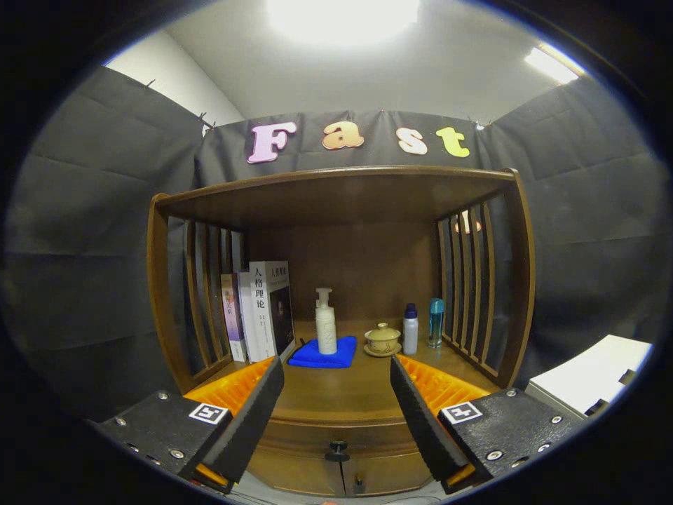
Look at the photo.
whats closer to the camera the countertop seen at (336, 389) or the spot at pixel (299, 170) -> countertop seen at (336, 389)
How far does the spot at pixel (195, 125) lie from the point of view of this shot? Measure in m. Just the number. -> 1.013
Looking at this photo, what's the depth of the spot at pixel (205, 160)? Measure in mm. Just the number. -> 1026
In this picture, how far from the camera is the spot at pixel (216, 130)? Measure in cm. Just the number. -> 109.6
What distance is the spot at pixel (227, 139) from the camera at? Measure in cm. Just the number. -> 109.3
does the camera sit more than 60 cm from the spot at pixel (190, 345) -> Yes.
